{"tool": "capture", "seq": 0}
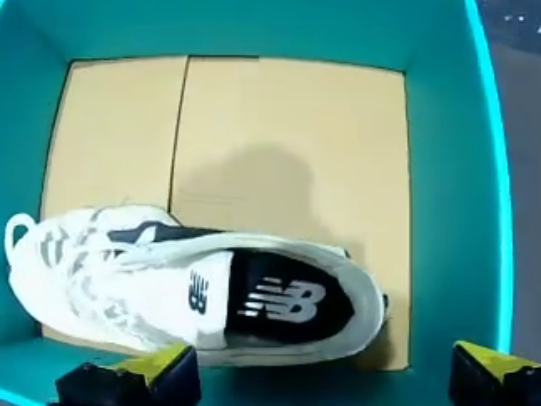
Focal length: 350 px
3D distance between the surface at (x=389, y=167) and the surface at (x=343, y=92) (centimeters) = 8.3
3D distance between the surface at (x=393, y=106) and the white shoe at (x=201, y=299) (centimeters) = 24.6
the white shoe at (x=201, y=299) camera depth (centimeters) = 18.2
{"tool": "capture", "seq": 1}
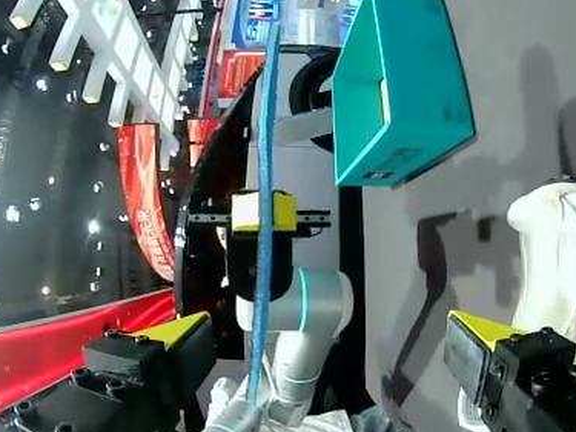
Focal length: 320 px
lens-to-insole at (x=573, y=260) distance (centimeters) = 15.9
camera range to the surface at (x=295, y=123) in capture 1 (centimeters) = 86.6
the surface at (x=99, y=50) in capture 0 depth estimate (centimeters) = 30.7
